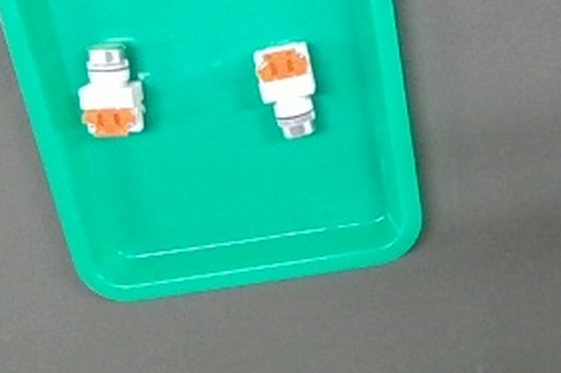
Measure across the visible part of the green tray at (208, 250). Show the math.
True size ≈ 26.5 cm
Edges: (16, 76), (395, 17)
Apparent size = √((395 - 16)² + (76 - 17)²) = 384 px
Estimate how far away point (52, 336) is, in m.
0.63
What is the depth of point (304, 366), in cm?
64.4
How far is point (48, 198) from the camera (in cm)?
59.3
